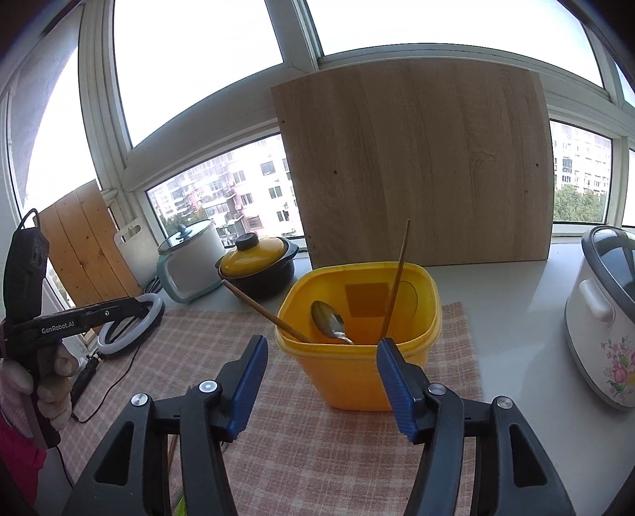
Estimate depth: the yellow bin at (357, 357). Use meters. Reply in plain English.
The depth of the yellow bin at (357, 357) is 0.171 m.
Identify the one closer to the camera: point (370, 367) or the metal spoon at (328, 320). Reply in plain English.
When point (370, 367) and the metal spoon at (328, 320) are compared by distance to the camera, the closer is point (370, 367).
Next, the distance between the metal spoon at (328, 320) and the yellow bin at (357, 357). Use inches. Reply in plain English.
The metal spoon at (328, 320) and the yellow bin at (357, 357) sit about 4.2 in from each other.
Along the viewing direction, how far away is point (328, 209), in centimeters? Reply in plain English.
The camera is separated from point (328, 209) by 46.7 cm.
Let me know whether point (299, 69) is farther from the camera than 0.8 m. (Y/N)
N.
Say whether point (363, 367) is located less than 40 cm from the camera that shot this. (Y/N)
Y.
